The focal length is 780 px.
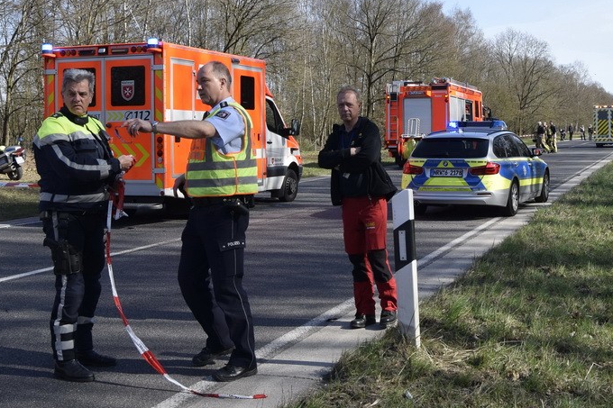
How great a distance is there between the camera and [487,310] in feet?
20.6

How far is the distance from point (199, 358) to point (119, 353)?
2.47ft

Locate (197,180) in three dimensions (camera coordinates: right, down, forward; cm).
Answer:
(-66, -14, 479)

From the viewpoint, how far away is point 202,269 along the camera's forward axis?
5139mm

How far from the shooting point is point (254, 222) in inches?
531

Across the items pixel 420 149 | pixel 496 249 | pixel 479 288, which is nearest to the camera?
pixel 479 288

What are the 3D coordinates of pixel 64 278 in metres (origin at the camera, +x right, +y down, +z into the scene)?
(-1.62, 0.50, 5.36)

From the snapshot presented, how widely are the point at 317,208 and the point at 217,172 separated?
10.9m

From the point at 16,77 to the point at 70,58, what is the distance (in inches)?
922

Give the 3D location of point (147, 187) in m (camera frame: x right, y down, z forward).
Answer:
(-2.51, -0.26, 12.54)

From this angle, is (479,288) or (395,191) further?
(479,288)

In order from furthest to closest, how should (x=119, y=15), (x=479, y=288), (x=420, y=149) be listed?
1. (x=119, y=15)
2. (x=420, y=149)
3. (x=479, y=288)

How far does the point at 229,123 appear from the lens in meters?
4.74

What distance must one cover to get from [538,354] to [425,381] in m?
0.97

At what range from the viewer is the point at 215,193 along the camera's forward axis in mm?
4758

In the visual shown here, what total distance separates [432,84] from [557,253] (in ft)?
61.4

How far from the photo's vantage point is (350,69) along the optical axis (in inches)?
2083

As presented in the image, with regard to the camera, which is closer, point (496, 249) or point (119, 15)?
point (496, 249)

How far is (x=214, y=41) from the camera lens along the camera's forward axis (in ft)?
128

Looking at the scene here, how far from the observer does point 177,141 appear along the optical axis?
1237 centimetres

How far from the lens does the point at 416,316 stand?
5.42 metres

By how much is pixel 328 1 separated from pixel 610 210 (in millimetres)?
41823

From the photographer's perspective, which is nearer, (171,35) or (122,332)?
(122,332)
